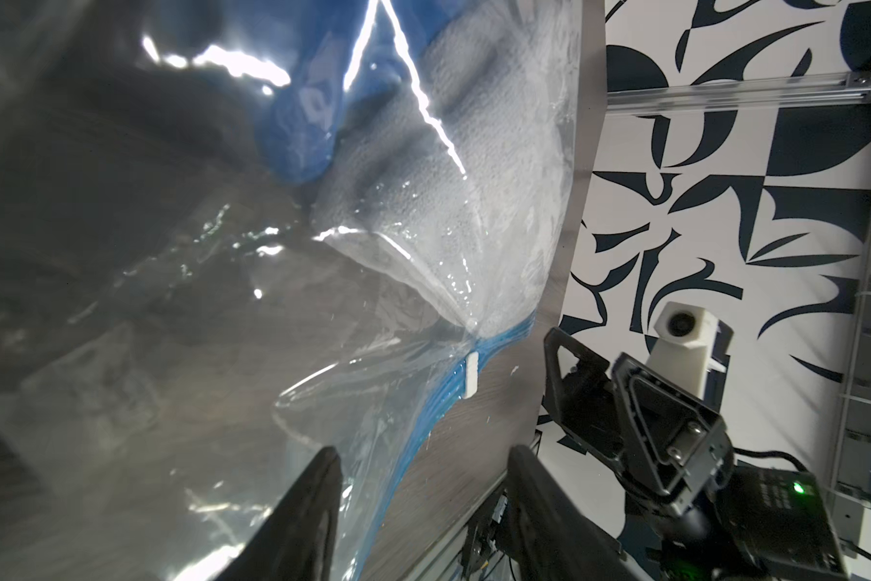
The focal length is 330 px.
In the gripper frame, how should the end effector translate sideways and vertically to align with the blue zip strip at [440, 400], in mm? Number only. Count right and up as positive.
18, -107
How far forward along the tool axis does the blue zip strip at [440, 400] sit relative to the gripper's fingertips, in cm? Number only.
12.8
